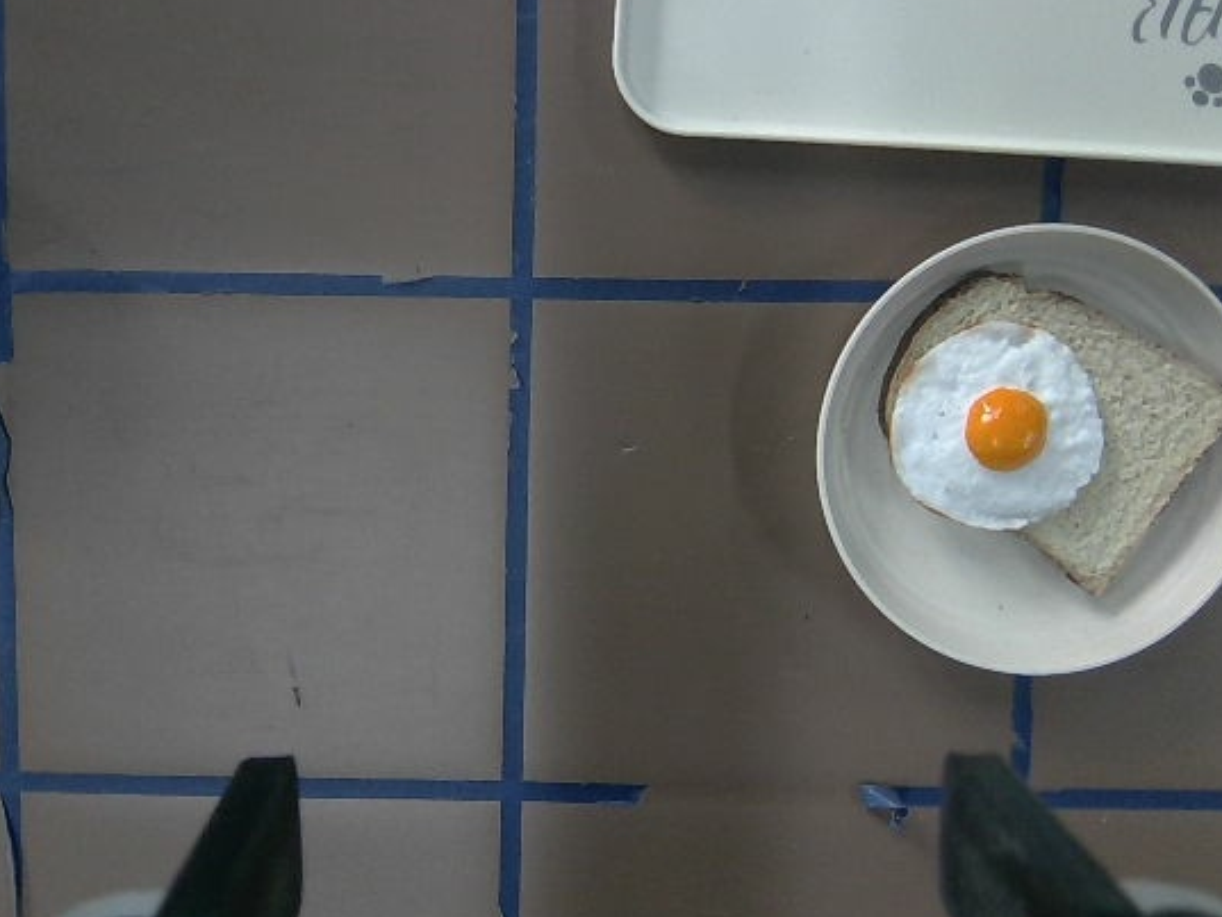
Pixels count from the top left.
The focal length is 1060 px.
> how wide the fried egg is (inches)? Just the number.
3.6
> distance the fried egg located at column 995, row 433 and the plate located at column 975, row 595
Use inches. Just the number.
3.3
